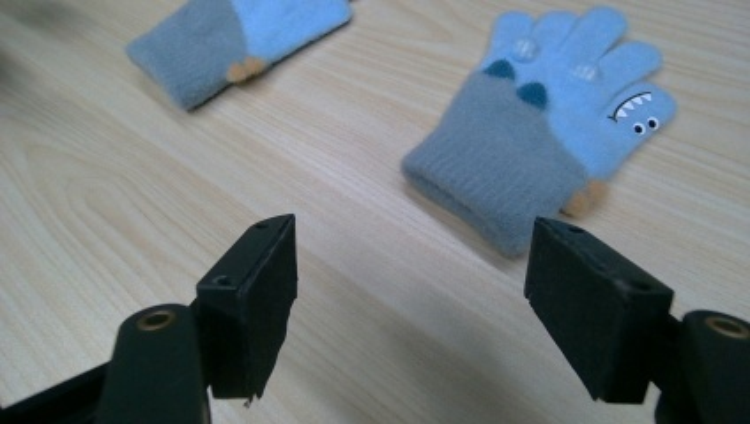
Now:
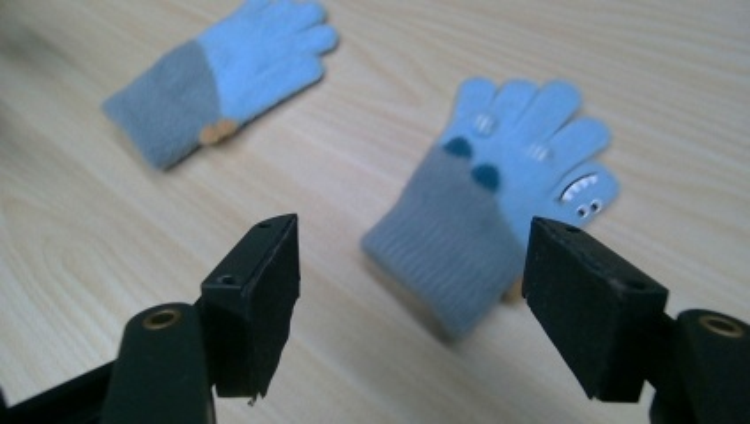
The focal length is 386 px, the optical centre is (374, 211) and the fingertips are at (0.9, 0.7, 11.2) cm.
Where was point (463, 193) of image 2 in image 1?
[509, 113]
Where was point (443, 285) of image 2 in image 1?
[496, 196]
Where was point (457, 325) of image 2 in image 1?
[514, 238]
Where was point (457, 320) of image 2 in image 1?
[513, 232]
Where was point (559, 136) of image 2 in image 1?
[607, 59]
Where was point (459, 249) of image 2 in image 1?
[510, 163]
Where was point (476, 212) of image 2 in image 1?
[525, 130]
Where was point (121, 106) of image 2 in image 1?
[146, 47]
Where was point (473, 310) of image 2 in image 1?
[530, 221]
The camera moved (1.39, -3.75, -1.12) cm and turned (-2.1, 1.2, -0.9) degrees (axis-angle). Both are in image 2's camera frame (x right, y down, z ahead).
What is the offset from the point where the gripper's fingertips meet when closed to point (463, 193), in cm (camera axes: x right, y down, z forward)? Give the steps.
Match in image 1: (509, 113)
Lens distortion: small
Corrected for the turn = (509, 113) rotated by (2.1, -1.2, 0.9) degrees = (503, 101)
Parallax in y = 101 - 193 = -92 px
Pixels from centre = 101 - 211 = -110 px
Depth = (focal length * move down - pixels from centre * move ahead) / parallax = (386 * (-3.75) - (-110) * (-1.12)) / (-92) = (-1447.5 - 123.2) / (-92) = -1570.7 / (-92) = 17.1 cm
Right of the camera = (x - centre x) * depth / focal length = (463 - 374) * 17.1 / 386 = 3.9 cm
Down from the camera = (y - centre y) * depth / focal length = (193 - 211) * 17.1 / 386 = -0.8 cm
Offset = (right, down, depth) - fingertips = (3.9, -0.8, 17.1) - (0.9, 0.7, 11.2) = (3.0, -1.5, 5.9) cm
Between the fingers? no
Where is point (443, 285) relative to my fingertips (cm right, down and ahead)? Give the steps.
Match in image 1: (496, 196)
Lens distortion: small
Corrected for the turn = (496, 196) rotated by (2.1, -1.2, 0.9) degrees = (488, 184)
Parallax in y = 184 - 285 = -101 px
Pixels from centre = 184 - 211 = -27 px
Depth = (focal length * move down - pixels from centre * move ahead) / parallax = (386 * (-3.75) - (-27) * (-1.12)) / (-101) = (-1447.5 - 30.24) / (-101) = -1477.74 / (-101) = 14.6 cm
Right of the camera = (x - centre x) * depth / focal length = (443 - 374) * 14.6 / 386 = 2.6 cm
Down from the camera = (y - centre y) * depth / focal length = (285 - 211) * 14.6 / 386 = 2.8 cm
Offset = (right, down, depth) - fingertips = (2.6, 2.8, 14.6) - (0.9, 0.7, 11.2) = (1.7, 2.1, 3.4) cm
Between the fingers? no
